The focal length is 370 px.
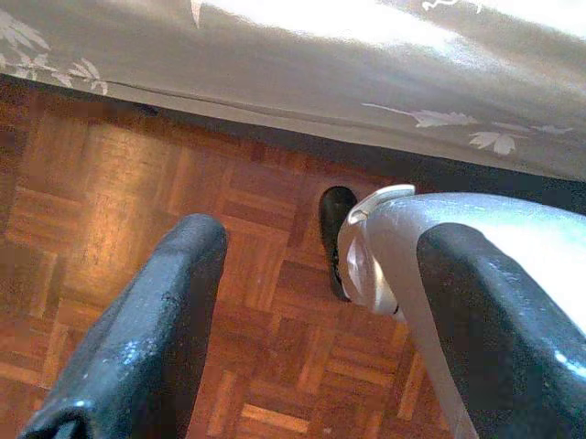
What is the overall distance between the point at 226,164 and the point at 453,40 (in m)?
0.477

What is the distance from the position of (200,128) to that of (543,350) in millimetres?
666

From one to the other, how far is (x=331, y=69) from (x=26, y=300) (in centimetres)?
71.8

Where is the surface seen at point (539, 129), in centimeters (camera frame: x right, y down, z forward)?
(21.6, -7.9, 32.7)

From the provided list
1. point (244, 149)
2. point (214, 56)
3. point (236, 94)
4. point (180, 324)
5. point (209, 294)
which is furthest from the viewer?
point (244, 149)

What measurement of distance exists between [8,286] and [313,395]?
0.606 metres

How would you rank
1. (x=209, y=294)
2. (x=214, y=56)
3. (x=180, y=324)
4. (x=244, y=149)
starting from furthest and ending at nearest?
(x=244, y=149)
(x=214, y=56)
(x=209, y=294)
(x=180, y=324)

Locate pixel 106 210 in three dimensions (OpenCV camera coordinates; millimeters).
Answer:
(-345, -14, 677)

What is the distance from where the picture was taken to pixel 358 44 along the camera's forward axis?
26.5cm

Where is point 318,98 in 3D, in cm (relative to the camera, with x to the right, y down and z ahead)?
(2.1, -11.5, 35.7)

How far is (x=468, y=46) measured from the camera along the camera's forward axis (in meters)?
0.252

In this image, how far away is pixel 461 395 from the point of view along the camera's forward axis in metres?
0.080

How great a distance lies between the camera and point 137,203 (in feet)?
2.213

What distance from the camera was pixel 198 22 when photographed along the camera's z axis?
27.6cm

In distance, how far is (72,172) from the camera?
674 millimetres

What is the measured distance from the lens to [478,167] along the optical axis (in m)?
0.483

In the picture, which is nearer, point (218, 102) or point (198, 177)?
point (218, 102)

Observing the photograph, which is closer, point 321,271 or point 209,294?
point 209,294

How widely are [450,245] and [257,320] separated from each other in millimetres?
636

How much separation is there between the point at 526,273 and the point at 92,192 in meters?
0.735

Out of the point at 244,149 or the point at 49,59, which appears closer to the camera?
the point at 49,59

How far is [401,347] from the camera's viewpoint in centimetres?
68.7

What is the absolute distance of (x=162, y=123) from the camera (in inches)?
26.13
